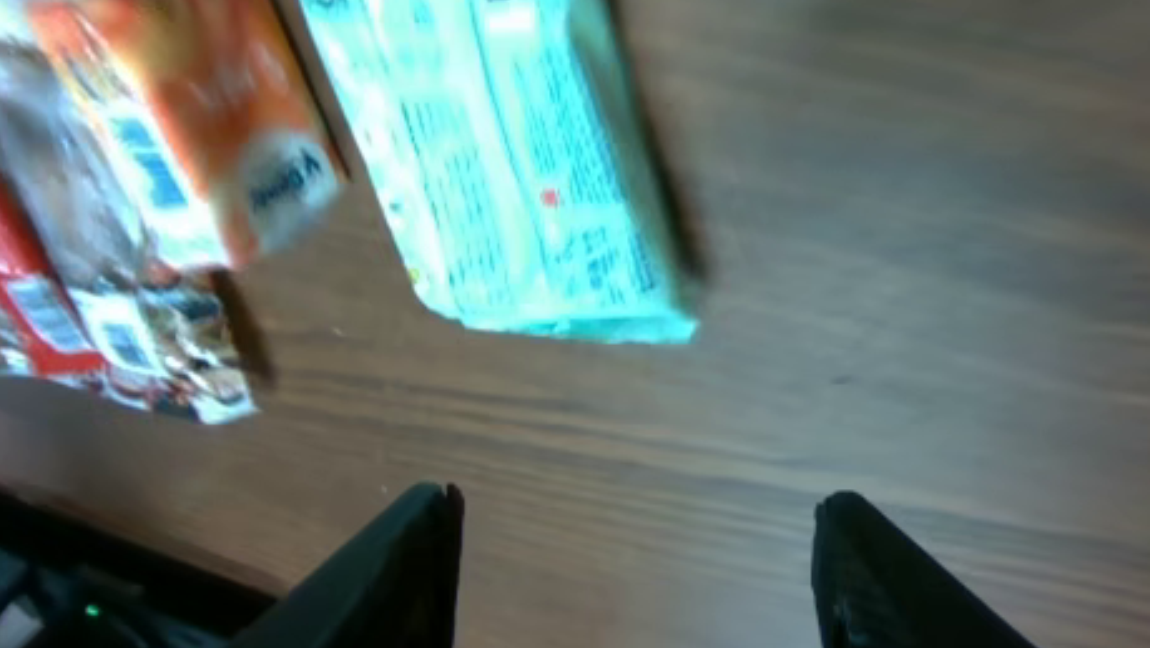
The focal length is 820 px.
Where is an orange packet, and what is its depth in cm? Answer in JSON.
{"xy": [161, 41], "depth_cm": 19.0}
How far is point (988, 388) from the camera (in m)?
0.21
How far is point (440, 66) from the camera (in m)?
0.19
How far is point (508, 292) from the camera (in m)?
0.21
